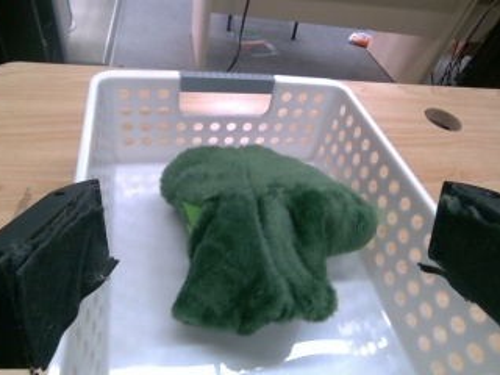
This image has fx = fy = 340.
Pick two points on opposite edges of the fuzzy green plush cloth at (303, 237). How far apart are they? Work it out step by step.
Physical span ~ 12.2 cm
Edges: (189, 241), (370, 236)
Span in pixels = sqrt((370 - 189)**2 + (241 - 236)**2) = 181 px
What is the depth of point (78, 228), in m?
0.08
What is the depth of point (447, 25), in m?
1.56
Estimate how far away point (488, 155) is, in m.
0.41
